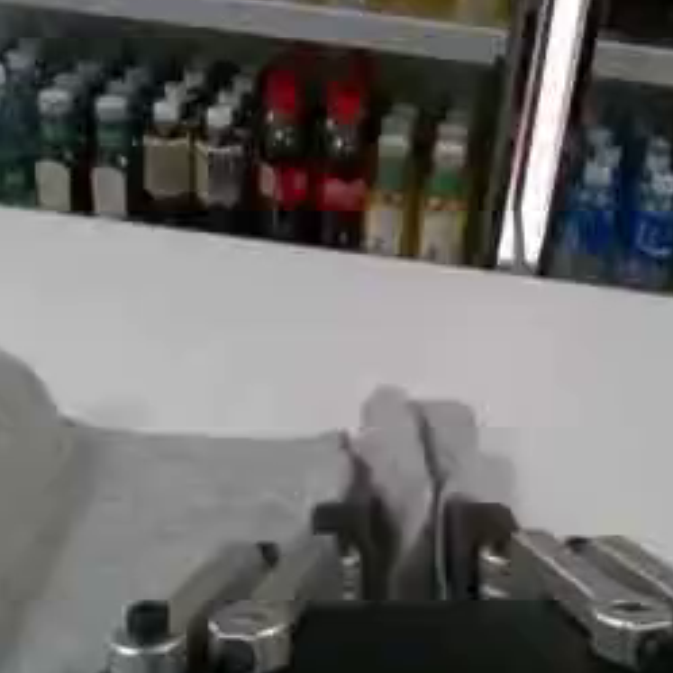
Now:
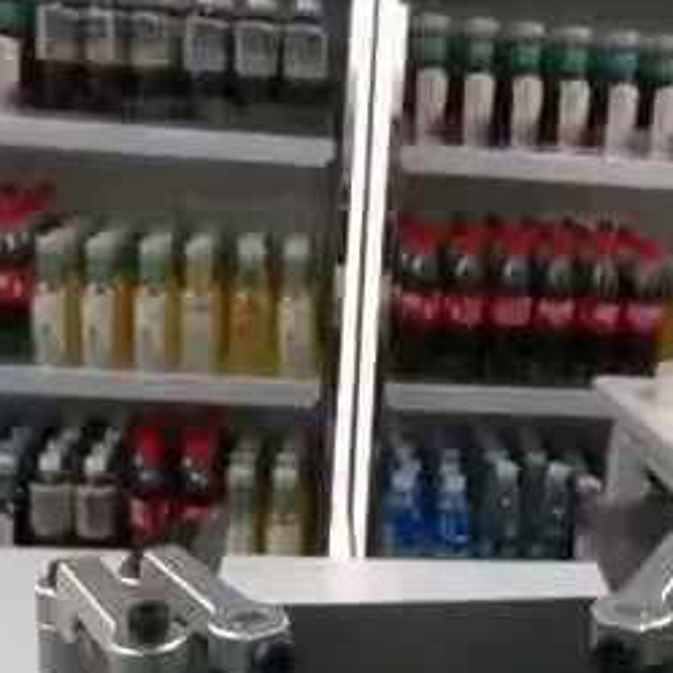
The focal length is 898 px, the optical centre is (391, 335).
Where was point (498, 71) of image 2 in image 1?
out of view
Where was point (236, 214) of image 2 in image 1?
out of view
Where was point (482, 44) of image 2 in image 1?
out of view
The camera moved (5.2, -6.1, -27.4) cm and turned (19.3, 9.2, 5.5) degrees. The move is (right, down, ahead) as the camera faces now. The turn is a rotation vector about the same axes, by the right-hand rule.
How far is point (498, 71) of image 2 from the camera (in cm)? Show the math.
In image 1: out of view, so can't triangulate
Depth ≈ 134.8 cm
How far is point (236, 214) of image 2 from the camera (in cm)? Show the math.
In image 1: out of view, so can't triangulate
Depth ≈ 165.5 cm
